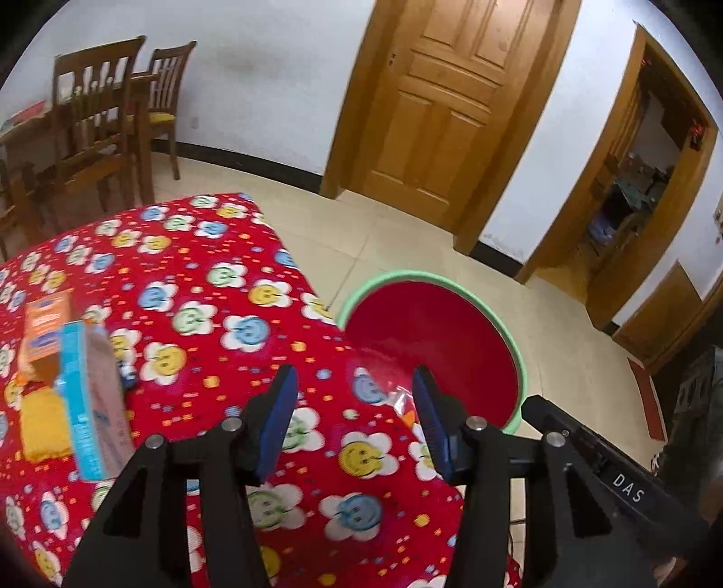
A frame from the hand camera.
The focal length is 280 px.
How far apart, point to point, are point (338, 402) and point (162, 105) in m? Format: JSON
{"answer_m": 1.90}

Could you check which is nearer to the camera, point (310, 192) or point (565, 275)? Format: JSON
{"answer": "point (310, 192)"}

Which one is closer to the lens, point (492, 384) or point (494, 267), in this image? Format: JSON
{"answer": "point (492, 384)"}

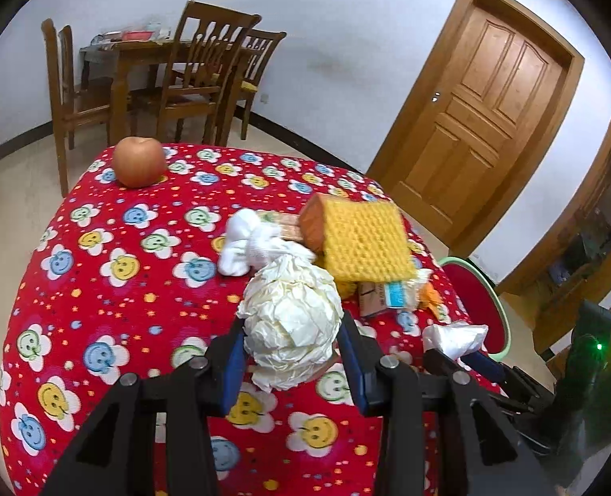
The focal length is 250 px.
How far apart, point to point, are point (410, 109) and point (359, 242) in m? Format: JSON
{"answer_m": 1.61}

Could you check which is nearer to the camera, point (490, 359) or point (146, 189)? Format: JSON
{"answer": "point (490, 359)"}

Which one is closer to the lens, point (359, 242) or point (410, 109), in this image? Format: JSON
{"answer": "point (359, 242)"}

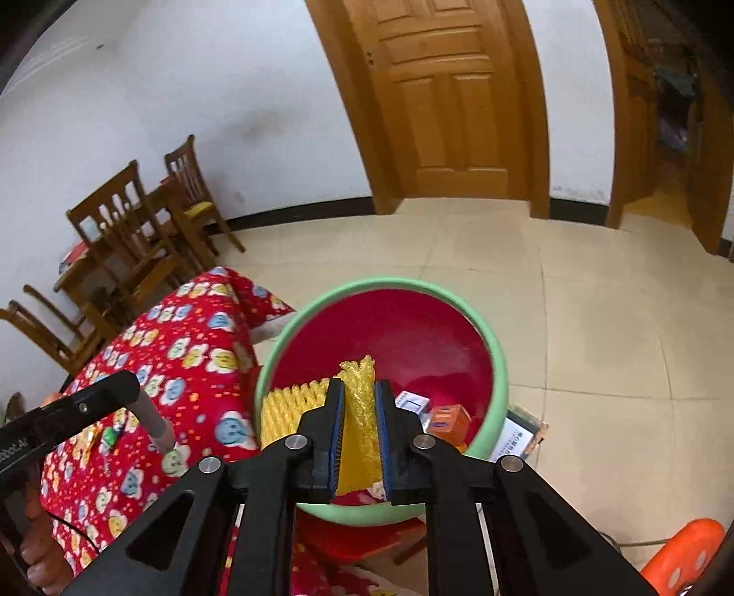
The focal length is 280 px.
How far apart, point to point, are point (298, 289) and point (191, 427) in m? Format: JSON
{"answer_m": 1.16}

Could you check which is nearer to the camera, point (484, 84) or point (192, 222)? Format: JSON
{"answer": "point (484, 84)"}

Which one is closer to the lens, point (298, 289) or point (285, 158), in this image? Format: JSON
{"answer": "point (298, 289)"}

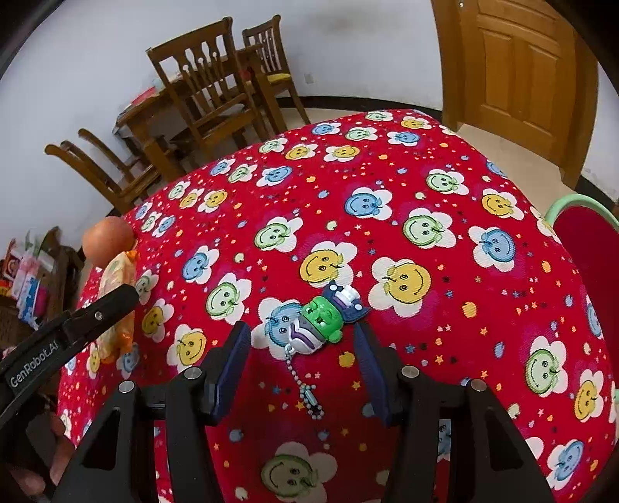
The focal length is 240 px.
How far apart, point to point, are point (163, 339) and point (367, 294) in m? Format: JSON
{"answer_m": 0.15}

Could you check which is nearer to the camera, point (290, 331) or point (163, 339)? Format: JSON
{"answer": "point (290, 331)"}

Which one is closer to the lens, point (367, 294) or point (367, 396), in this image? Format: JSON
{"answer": "point (367, 396)"}

